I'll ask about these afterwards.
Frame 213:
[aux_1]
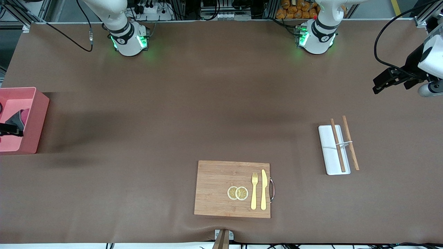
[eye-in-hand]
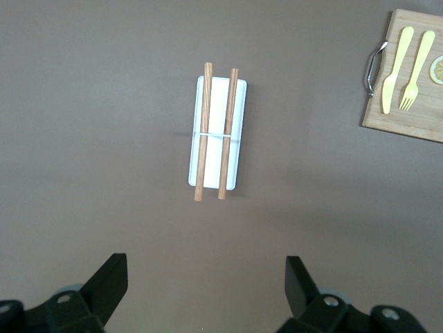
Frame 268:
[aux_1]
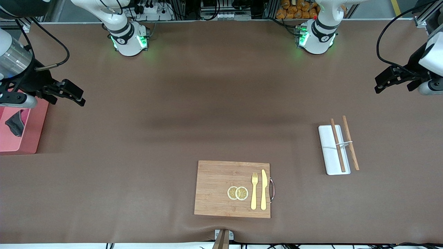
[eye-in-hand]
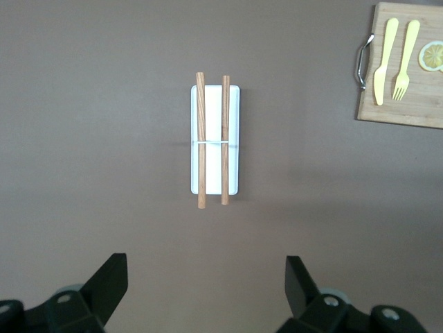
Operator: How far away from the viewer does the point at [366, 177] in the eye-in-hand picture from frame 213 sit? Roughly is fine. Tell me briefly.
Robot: Around 0.60m.
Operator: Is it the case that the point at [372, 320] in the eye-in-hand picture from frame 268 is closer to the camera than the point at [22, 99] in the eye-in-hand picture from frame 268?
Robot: Yes
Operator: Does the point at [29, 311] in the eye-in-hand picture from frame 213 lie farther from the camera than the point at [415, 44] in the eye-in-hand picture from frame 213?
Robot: No
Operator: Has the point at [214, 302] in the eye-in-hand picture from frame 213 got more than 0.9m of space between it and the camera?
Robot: No
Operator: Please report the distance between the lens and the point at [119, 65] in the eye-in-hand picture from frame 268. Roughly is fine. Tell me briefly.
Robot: 0.59m from the camera.
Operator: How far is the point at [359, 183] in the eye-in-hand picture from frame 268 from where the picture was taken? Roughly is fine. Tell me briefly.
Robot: Roughly 0.60m from the viewpoint.
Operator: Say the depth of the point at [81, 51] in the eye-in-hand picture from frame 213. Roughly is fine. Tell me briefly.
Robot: It's 0.58m away.
